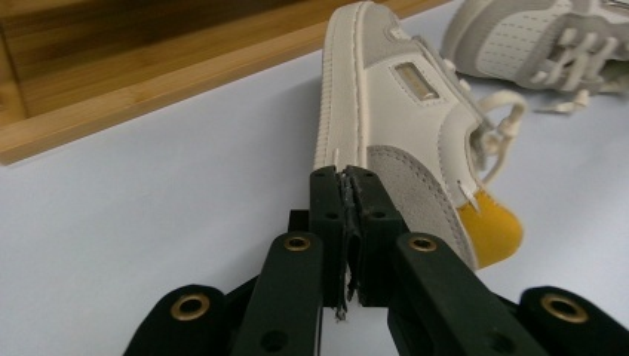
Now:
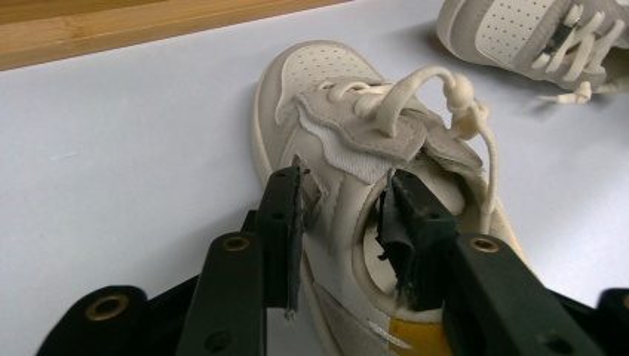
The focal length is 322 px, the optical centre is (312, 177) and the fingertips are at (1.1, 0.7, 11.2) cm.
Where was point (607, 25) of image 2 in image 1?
[600, 44]
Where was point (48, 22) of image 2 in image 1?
[117, 93]
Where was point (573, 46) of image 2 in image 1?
[569, 62]
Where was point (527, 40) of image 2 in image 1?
[524, 60]
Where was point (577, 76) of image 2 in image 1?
[575, 86]
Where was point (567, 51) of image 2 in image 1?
[564, 65]
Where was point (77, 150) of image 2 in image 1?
[150, 190]
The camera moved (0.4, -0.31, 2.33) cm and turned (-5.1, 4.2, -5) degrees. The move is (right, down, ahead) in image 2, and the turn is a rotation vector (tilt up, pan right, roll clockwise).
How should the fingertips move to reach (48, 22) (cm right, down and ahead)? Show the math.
In image 1: (117, 93)
Lens distortion: small
Without the rotation = (117, 93) rotated by (5.1, -4.2, 5) degrees = (87, 37)
Disparity in x = 87 − 48 = 39 px
Pixels from centre = 87 − 312 = -225 px
Depth = (focal length × move right − pixels from centre × move ahead) / disparity = (322 × 0.4 − (-225) × 2.33) / 39 = (128.8 − (-524.25)) / 39 = 653.05 / 39 = 16.7 cm
Right of the camera ≈ -13.9 cm
Down from the camera ≈ -8.1 cm
From the fingertips = (right, down, depth) − fingertips = (-13.9, -8.1, 16.7) − (1.1, 0.7, 11.2) = (-15.0, -8.8, 5.5) cm
Would closing now pinch that exact spot? no
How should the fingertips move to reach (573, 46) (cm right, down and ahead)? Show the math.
In image 1: (569, 62)
Lens distortion: small
Without the rotation = (569, 62) rotated by (5.1, -4.2, 5) degrees = (550, 58)
Disparity in x = 550 − 573 = -23 px
Pixels from centre = 550 − 312 = 238 px
Depth = (focal length × move right − pixels from centre × move ahead) / disparity = (322 × 0.4 − 238 × 2.33) / (-23) = (128.8 − 554.54) / (-23) = -425.74 / (-23) = 18.5 cm
Right of the camera = (x − centre x) × depth / focal length = (573 − 312) × 18.5 / 322 = 15.0 cm
Down from the camera = (y − centre y) × depth / focal length = (46 − 177) × 18.5 / 322 = -7.5 cm
From the fingertips = (right, down, depth) − fingertips = (15.0, -7.5, 18.5) − (1.1, 0.7, 11.2) = (13.9, -8.2, 7.3) cm
Would closing now pinch that exact spot? no
